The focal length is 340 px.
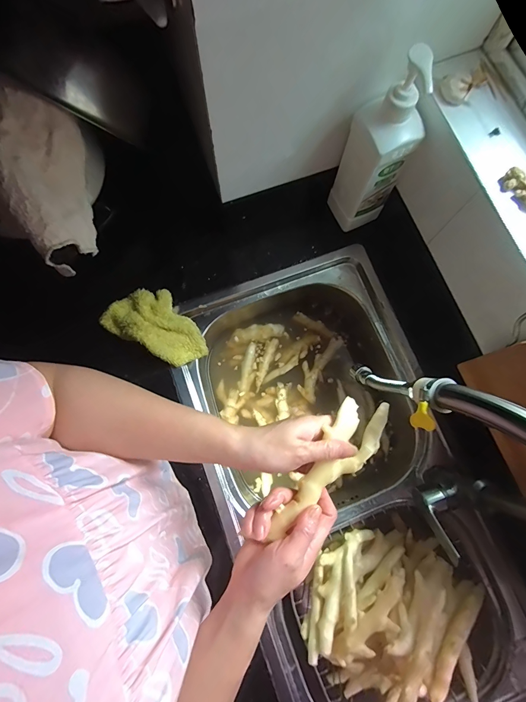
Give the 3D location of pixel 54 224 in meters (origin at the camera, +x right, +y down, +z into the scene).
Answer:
(-0.223, -0.136, 0.361)

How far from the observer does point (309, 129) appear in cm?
47.9

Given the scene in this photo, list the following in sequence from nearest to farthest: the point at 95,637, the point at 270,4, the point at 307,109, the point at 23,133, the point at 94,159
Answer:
1. the point at 95,637
2. the point at 270,4
3. the point at 23,133
4. the point at 307,109
5. the point at 94,159

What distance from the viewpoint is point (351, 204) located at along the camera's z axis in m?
0.571

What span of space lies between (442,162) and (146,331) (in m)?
0.576

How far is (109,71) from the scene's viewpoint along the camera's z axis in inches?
19.00

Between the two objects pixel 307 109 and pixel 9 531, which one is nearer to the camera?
pixel 9 531

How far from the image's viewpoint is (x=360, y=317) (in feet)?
2.346

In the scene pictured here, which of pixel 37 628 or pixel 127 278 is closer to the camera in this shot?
pixel 37 628

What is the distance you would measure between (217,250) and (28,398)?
0.452m

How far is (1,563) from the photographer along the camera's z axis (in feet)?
0.610

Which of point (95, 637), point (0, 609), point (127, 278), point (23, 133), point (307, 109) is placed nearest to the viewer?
point (0, 609)

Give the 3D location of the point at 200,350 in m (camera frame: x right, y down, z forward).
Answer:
(-0.112, -0.001, 0.601)

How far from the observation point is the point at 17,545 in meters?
0.196

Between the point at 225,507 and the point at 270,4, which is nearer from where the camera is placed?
the point at 270,4

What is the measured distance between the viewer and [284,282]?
63.0 centimetres

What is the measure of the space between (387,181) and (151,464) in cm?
52.7

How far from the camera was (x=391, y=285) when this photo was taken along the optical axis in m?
0.698

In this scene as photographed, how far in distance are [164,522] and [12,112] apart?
48.2 centimetres

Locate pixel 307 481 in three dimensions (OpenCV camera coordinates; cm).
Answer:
(4.5, 13.1, 34.0)

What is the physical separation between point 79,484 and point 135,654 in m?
0.127

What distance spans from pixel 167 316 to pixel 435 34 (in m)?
0.522

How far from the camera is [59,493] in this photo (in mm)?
234
